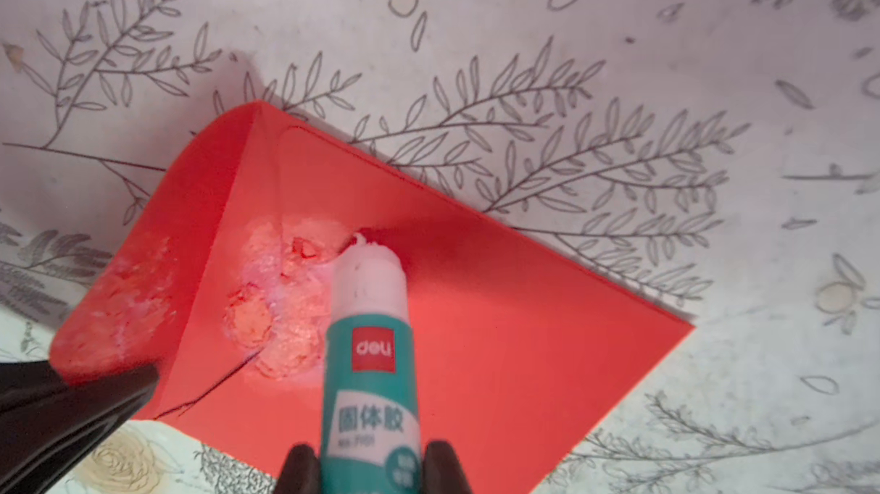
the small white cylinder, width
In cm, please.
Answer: About 1.7cm
